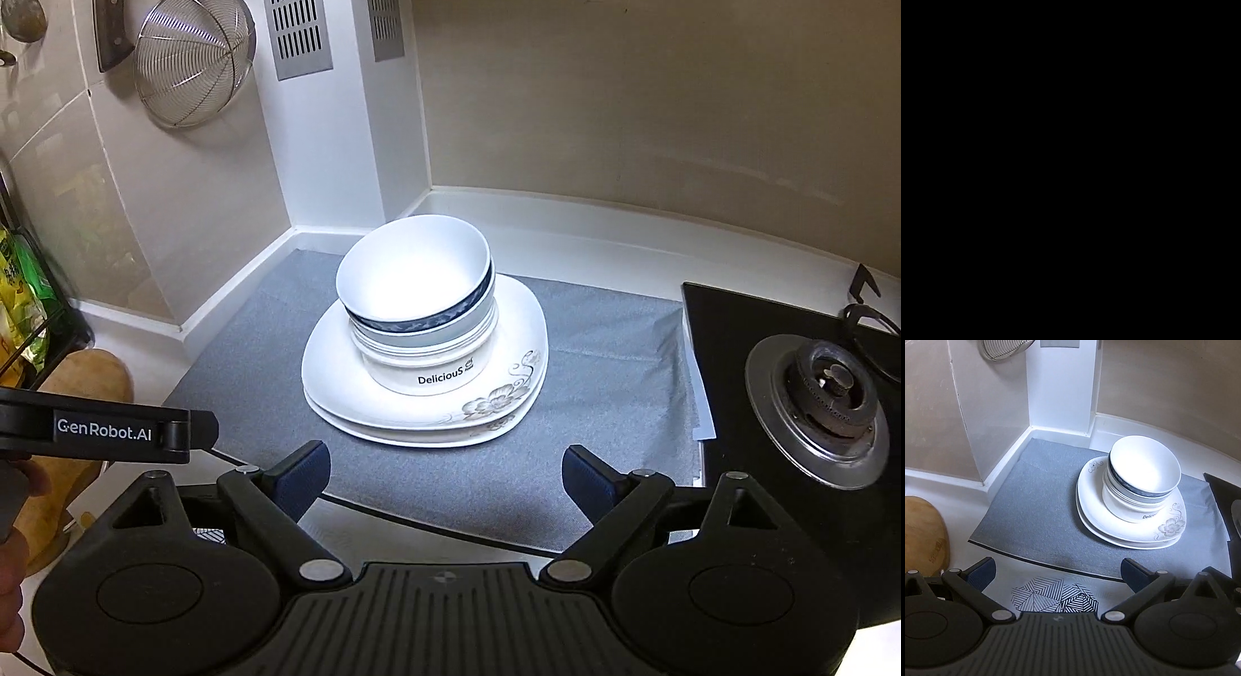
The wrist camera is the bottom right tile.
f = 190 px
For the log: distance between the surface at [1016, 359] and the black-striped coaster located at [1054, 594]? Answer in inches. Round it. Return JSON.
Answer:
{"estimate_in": 18}
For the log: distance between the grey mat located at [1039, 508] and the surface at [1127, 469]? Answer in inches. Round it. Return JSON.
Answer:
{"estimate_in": 7}
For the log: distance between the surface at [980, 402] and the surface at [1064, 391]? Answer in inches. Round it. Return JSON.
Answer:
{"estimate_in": 9}
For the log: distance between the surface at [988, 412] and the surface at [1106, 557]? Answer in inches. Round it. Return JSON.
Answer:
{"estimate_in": 13}
